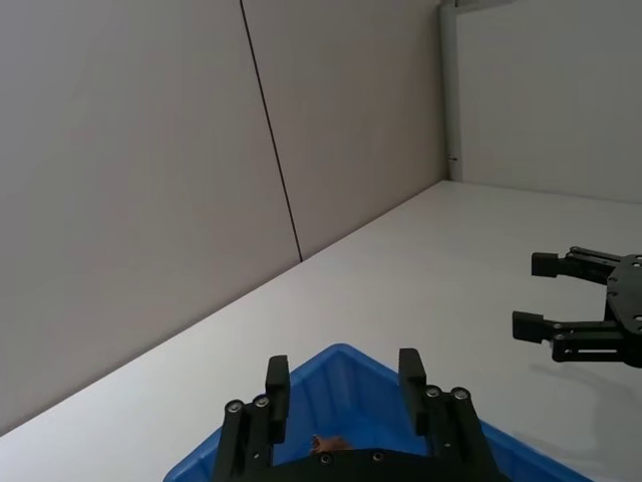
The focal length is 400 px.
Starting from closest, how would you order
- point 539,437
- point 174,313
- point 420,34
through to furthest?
point 539,437 < point 174,313 < point 420,34

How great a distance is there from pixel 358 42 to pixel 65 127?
0.453 meters

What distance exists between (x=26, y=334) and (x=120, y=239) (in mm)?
136

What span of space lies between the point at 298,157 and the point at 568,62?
454mm

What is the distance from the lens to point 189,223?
1.706 ft

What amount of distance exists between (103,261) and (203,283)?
0.134 m

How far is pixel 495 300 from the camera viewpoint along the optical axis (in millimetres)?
484

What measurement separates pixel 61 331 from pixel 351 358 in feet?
1.097

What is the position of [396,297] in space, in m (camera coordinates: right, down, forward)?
(0.098, 0.083, 0.525)

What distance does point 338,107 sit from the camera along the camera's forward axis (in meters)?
0.651

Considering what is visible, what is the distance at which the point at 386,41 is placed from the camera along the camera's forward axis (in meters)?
0.688

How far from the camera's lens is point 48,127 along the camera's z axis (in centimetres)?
39.7

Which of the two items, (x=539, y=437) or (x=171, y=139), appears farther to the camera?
(x=171, y=139)

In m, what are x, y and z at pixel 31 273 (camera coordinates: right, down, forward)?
(-0.305, 0.040, 0.410)

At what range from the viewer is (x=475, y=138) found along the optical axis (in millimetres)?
785

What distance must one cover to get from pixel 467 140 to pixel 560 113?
0.175 metres

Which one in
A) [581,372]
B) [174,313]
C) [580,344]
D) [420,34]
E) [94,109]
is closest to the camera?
[580,344]

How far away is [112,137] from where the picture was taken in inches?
17.29

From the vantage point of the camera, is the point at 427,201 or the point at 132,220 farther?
the point at 427,201

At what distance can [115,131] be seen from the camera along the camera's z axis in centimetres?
44.0

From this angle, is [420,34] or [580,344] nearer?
[580,344]

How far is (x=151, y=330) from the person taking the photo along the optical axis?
0.515m

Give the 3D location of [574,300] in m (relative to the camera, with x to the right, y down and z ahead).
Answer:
(0.293, 0.077, 0.457)
